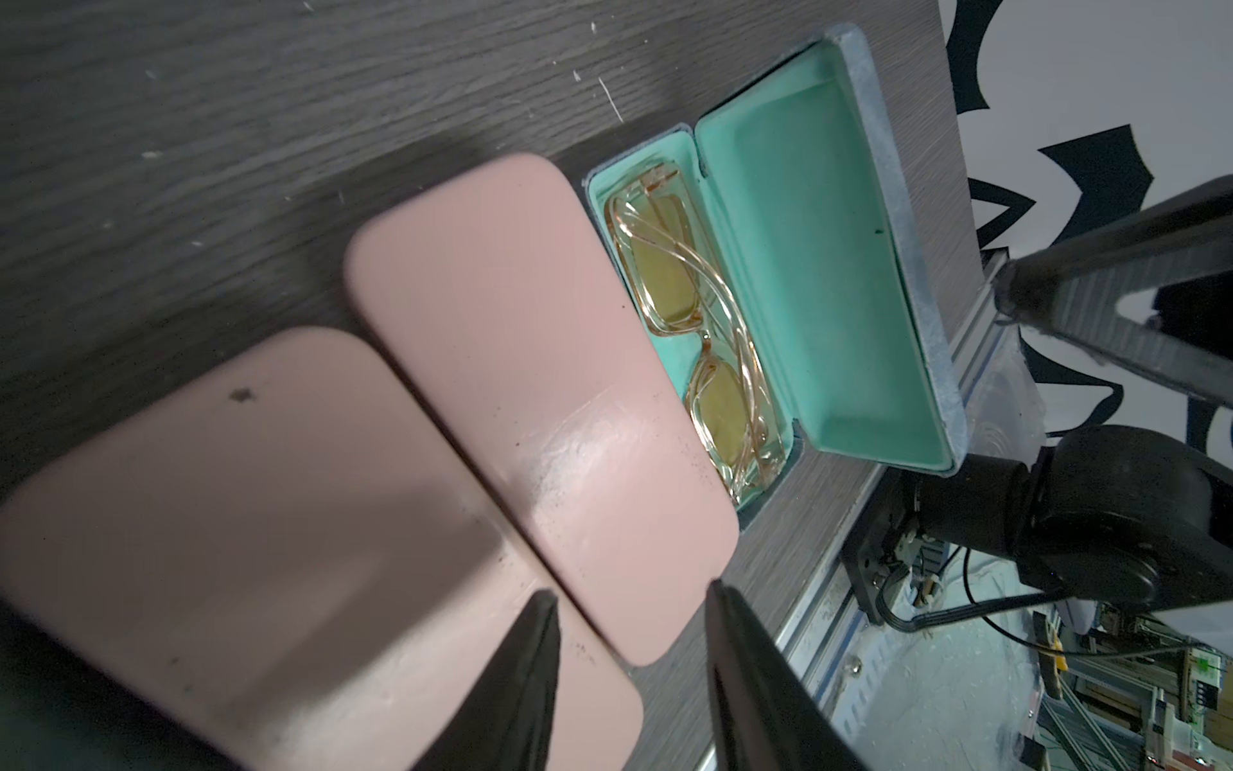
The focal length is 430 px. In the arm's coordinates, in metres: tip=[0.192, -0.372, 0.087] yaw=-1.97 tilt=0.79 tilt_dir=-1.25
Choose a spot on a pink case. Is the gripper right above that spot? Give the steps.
Pink case: at (267, 552)
Going straight down, the gripper lands at: (548, 559)
Offset right in the image ~ -0.063 m
Offset up in the image ~ 0.016 m
Image right, in the arm's axes = (cos(yaw), sin(yaw)) = (cos(-1.97), sin(-1.97)) = (-0.389, -0.921)
Image up, in the arm's axes = (-sin(yaw), cos(yaw)) = (0.921, -0.389)
Move = offset right * image right + offset up * image up = -0.063 * (-0.389, -0.921) + 0.016 * (0.921, -0.389) = (0.039, 0.052) m
Target = tip + move = (0.192, -0.372) + (0.039, 0.052) = (0.231, -0.320) m
Length of the move = sqrt(0.039**2 + 0.052**2) = 0.065 m
Lined up (within 0.02 m)? 0.065 >= 0.02, so no
